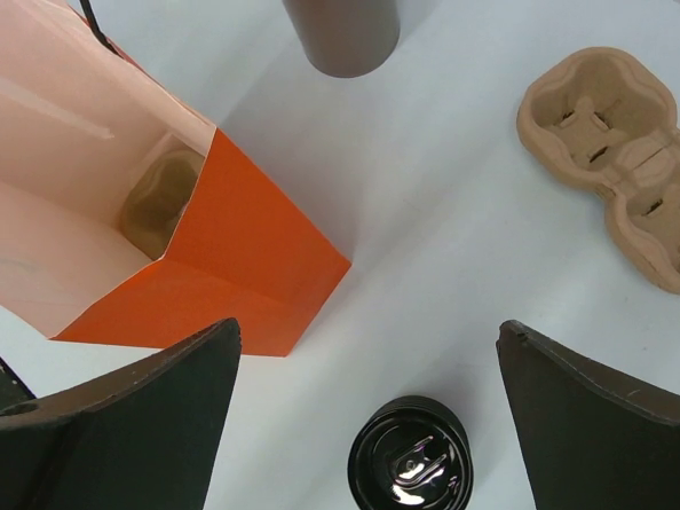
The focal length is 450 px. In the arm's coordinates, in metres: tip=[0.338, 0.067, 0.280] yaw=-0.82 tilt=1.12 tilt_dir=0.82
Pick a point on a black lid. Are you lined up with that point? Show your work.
Black lid: at (411, 465)
Where the gripper would land if it went straight down: (412, 361)
Gap right in the image ~ 0.001 m
Gap up in the image ~ -0.079 m
Image right, in the arm's axes = (cos(yaw), sin(yaw)) = (cos(-0.82), sin(-0.82)) = (0.682, -0.731)
Image up, in the arm's axes = (-sin(yaw), cos(yaw)) = (0.731, 0.682)
Move = gap right * image right + gap up * image up = 0.001 * (0.682, -0.731) + (-0.079) * (0.731, 0.682) = (-0.057, -0.055) m
New position = tip + move = (0.338, 0.067) + (-0.057, -0.055) = (0.281, 0.012) m
Distance to move = sqrt((-0.057)**2 + (-0.055)**2) = 0.079 m
Lined up (within 0.02 m)? 0.079 >= 0.02, so no
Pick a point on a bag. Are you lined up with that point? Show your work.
Bag: at (246, 258)
Where the gripper would land if it went straight down: (412, 361)
Gap right in the image ~ -0.073 m
Gap up in the image ~ 0.045 m
Image right, in the arm's axes = (cos(yaw), sin(yaw)) = (cos(-0.82), sin(-0.82)) = (0.682, -0.731)
Image up, in the arm's axes = (-sin(yaw), cos(yaw)) = (0.731, 0.682)
Move = gap right * image right + gap up * image up = -0.073 * (0.682, -0.731) + 0.045 * (0.731, 0.682) = (-0.017, 0.084) m
New position = tip + move = (0.338, 0.067) + (-0.017, 0.084) = (0.321, 0.151) m
Distance to move = sqrt((-0.017)**2 + 0.084**2) = 0.086 m
Lined up (within 0.02 m)? 0.086 >= 0.02, so no
